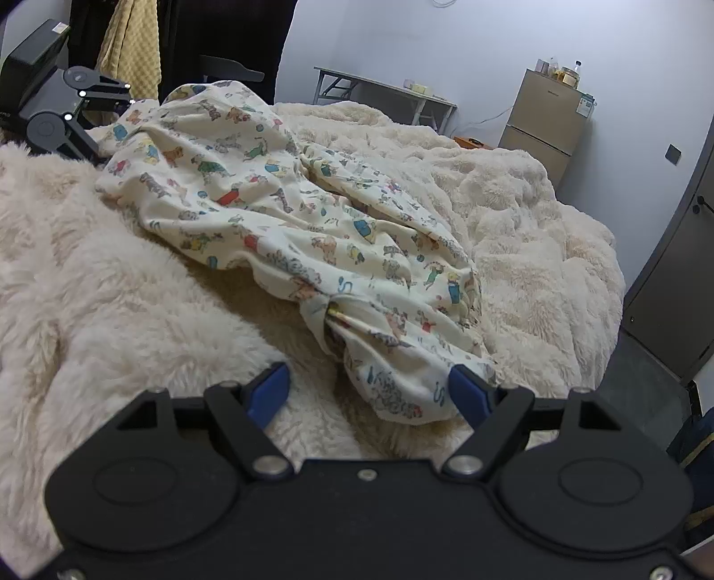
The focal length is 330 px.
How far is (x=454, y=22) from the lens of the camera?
171.3cm

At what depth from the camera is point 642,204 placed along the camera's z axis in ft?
4.579

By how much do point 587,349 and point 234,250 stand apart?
402 mm

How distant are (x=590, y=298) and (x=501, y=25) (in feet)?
7.003

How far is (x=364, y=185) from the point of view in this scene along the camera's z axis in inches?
13.08

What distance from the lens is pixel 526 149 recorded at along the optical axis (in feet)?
4.744

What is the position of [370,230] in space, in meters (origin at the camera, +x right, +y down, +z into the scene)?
(0.002, -0.052, 0.277)

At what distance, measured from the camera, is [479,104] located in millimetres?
1864

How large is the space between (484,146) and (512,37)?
2.728 ft

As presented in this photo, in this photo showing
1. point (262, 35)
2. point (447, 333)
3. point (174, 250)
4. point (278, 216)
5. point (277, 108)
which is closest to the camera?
point (174, 250)

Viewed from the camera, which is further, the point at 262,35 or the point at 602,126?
the point at 262,35

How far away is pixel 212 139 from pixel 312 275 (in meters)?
0.158

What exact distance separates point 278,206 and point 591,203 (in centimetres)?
202.2

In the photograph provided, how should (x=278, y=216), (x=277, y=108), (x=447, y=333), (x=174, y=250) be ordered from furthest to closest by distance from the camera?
(x=277, y=108), (x=278, y=216), (x=447, y=333), (x=174, y=250)

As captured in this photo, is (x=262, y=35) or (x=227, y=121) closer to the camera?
(x=227, y=121)

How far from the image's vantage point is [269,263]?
0.508 feet

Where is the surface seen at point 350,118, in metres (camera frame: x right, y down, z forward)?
(-0.078, -0.766, 1.326)

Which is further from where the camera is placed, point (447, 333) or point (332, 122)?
point (332, 122)

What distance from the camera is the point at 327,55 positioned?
2.394 m

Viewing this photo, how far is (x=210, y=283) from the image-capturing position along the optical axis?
0.160 meters

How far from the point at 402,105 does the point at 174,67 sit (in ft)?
4.900

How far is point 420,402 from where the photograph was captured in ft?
0.488

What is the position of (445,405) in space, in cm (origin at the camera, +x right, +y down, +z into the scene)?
(3.8, 5.6, 15.5)
